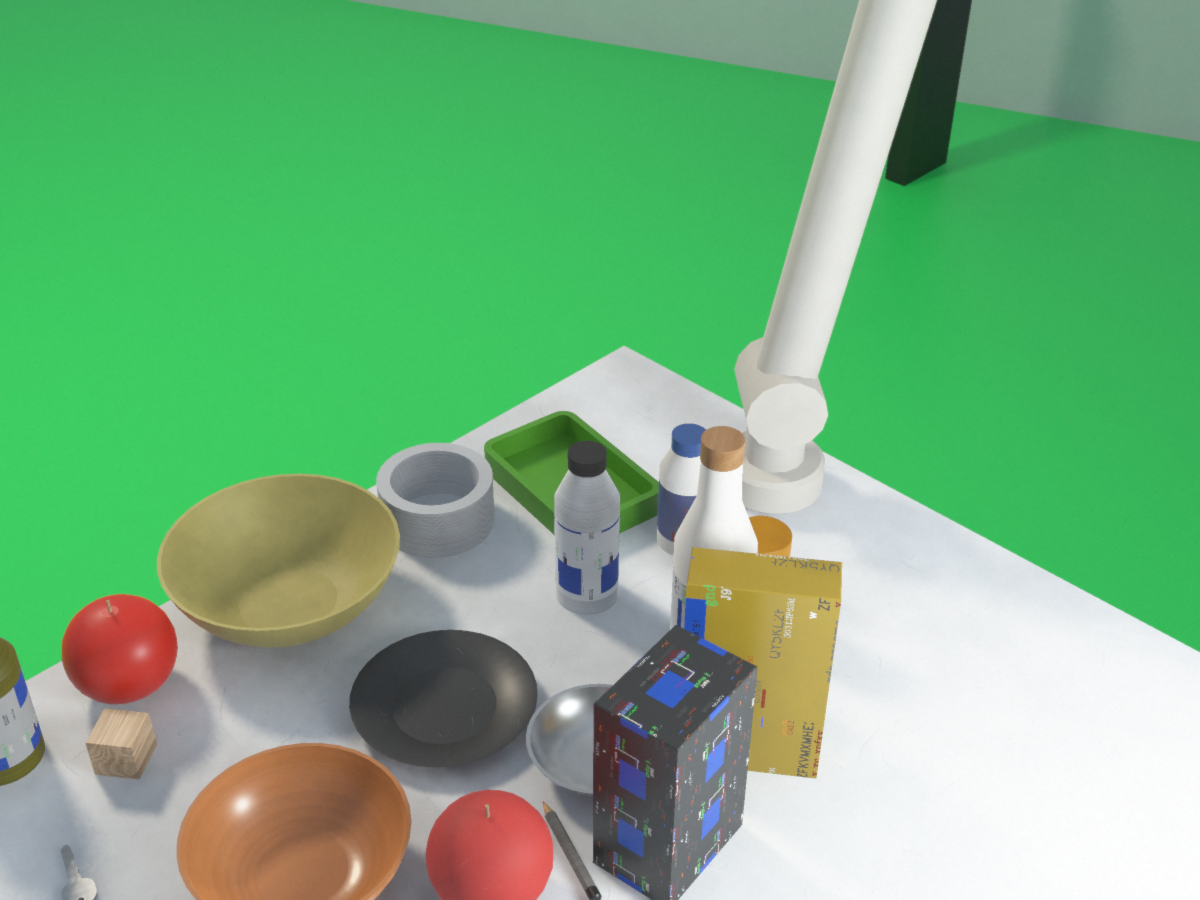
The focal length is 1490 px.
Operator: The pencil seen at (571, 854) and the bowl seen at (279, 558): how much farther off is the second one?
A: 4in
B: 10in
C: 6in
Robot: B
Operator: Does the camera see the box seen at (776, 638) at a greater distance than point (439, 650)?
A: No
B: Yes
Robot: A
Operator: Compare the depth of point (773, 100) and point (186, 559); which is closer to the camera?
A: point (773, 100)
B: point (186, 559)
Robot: B
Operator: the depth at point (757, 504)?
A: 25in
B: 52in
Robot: B
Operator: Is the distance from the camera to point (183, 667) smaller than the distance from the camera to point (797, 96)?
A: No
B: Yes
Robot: B
